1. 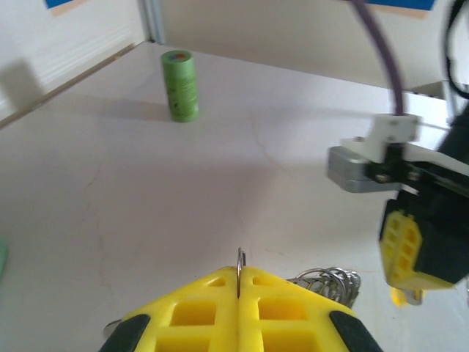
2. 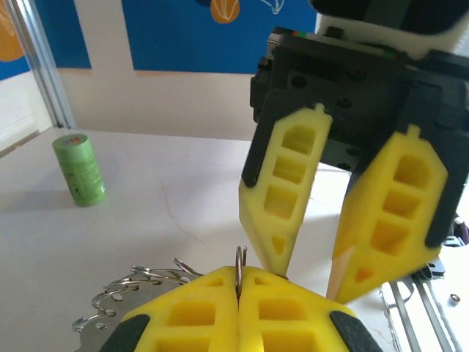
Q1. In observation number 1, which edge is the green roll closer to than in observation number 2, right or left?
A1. right

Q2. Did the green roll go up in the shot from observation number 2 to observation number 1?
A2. yes

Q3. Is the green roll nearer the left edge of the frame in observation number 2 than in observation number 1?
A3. yes

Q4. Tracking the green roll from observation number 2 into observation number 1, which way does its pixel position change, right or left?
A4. right

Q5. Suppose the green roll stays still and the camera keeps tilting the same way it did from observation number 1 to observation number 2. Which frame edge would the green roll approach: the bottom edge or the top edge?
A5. the bottom edge

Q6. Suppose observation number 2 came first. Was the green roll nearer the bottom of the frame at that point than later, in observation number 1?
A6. yes

